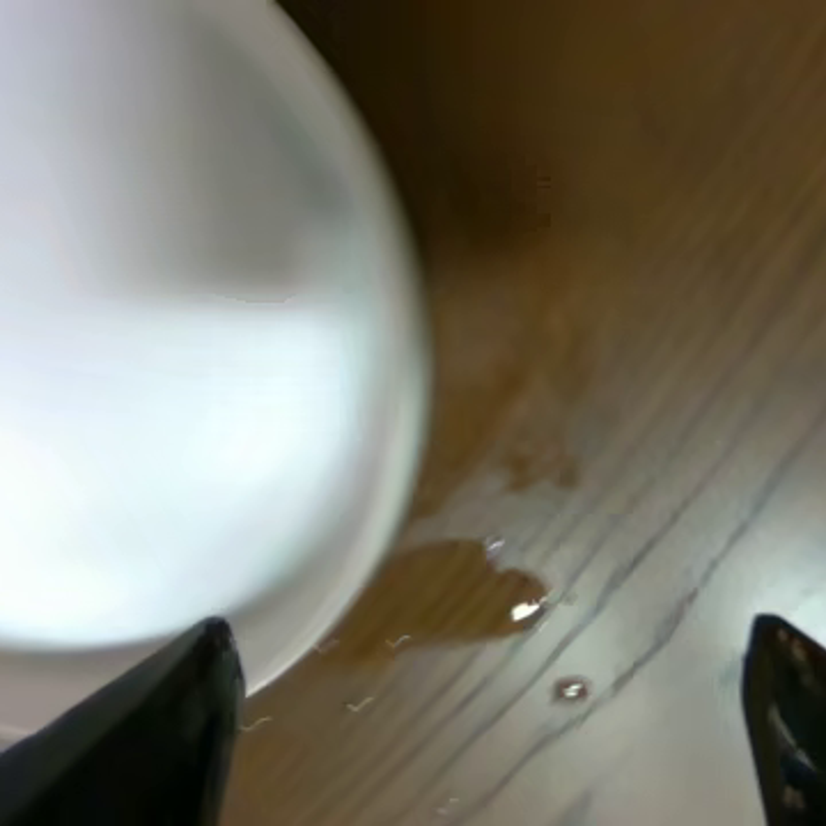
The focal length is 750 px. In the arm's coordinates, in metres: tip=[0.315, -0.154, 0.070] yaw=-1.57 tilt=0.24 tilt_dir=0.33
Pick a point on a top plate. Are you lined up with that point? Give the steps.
Top plate: pixel (53, 365)
Going straight down, the gripper lands at: (509, 483)
Offset right in the image ≈ -0.111 m
Offset up in the image ≈ 0.026 m
Image right, in the arm's axes = (cos(yaw), sin(yaw)) = (cos(-1.57), sin(-1.57)) = (0.001, -1.000)
Image up, in the arm's axes = (-sin(yaw), cos(yaw)) = (1.000, 0.001)
Move = offset right × image right + offset up × image up = -0.111 × (0.001, -1.000) + 0.026 × (1.000, 0.001) = (0.026, 0.111) m
Goal = tip + move = (0.315, -0.154) + (0.026, 0.111) = (0.341, -0.043) m
Distance to move = √(0.026² + 0.111²) = 0.114 m
Lined up (within 0.02 m)? 0.114 ≥ 0.02, so no
